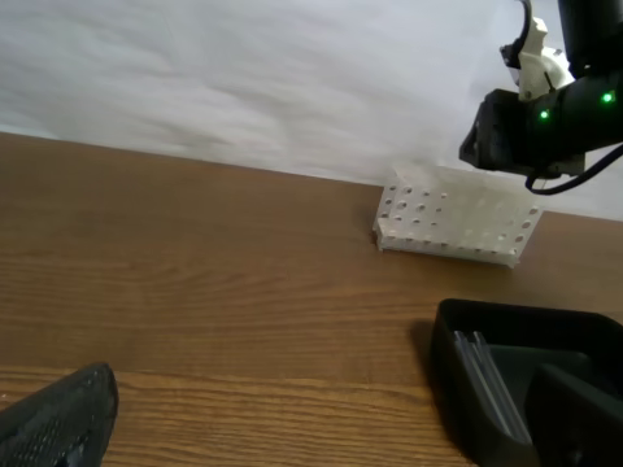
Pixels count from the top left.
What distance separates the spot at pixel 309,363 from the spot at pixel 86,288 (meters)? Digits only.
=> 0.195
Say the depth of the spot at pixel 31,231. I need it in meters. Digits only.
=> 0.403
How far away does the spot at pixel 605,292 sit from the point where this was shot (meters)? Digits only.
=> 0.504
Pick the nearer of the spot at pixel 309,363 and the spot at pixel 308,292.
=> spot at pixel 309,363
